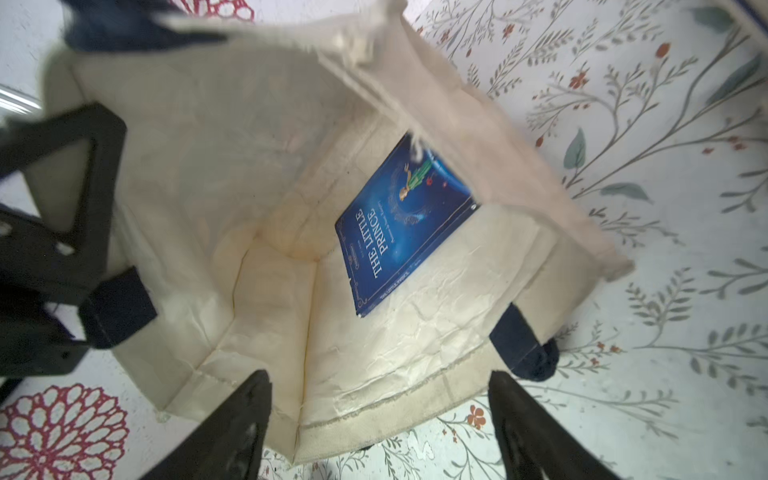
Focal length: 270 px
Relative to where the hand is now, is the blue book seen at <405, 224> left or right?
right
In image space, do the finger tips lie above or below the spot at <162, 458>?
above
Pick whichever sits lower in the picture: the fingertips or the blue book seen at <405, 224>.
the fingertips
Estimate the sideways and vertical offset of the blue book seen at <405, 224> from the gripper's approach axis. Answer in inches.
right: 0.9 inches / down: 1.2 inches
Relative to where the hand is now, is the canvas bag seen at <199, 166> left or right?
left
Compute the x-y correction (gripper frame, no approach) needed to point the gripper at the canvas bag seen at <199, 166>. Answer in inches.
left: 5.6 inches / up: 1.6 inches
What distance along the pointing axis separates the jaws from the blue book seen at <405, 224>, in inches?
7.7 inches
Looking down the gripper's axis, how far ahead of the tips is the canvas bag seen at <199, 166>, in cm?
14.4 centimetres
